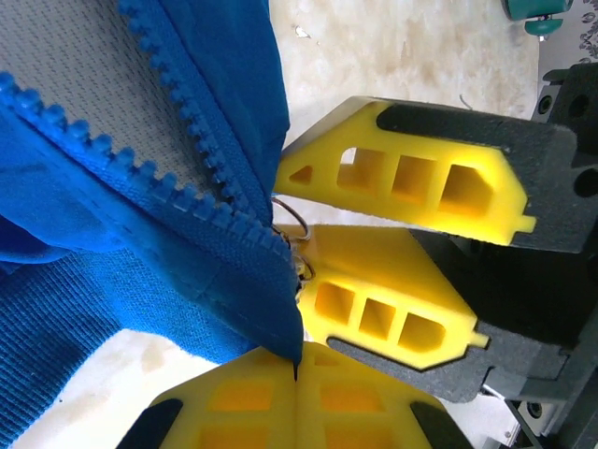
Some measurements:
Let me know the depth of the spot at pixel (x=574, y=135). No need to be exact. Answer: about 73 mm
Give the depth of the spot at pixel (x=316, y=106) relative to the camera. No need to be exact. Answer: about 228 mm
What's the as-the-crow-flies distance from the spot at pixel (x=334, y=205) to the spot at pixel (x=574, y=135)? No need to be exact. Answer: about 51 mm
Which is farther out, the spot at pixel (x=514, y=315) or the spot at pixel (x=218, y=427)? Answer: the spot at pixel (x=514, y=315)
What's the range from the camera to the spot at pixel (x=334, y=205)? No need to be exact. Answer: about 91 mm
